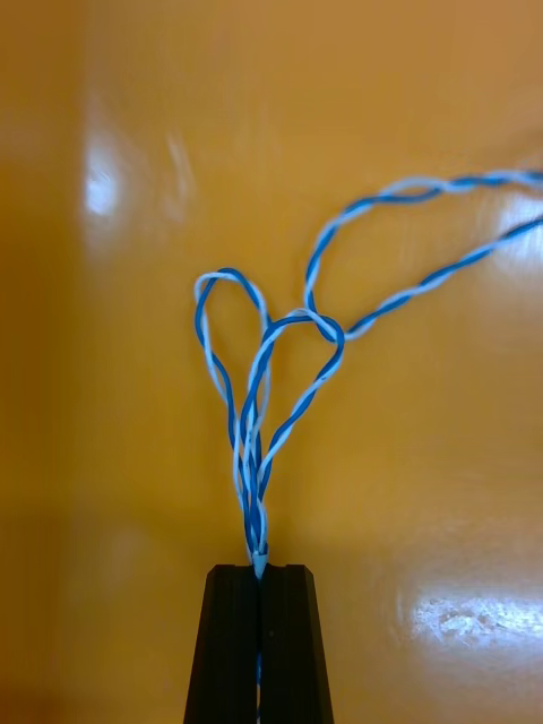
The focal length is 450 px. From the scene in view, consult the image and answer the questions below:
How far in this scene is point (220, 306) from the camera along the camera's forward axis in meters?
0.098

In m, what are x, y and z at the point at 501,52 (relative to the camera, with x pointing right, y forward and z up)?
(0.047, 0.086, 0.060)

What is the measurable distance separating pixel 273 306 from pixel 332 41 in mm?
53

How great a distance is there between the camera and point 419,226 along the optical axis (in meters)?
0.093

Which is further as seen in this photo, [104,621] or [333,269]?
[104,621]

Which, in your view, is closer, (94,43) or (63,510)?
(94,43)

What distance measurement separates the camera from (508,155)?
0.090 m

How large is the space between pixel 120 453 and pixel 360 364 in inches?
2.34

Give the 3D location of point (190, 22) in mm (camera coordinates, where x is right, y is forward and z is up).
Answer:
(-14, 86, 66)

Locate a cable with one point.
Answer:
(269, 375)

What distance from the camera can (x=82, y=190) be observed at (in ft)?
0.304

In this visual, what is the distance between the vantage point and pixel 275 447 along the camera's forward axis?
10.4 cm

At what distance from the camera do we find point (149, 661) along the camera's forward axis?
0.120m

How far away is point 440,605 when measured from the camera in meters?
0.114

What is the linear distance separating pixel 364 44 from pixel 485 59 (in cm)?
2.4

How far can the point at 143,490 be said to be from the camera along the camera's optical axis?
108mm
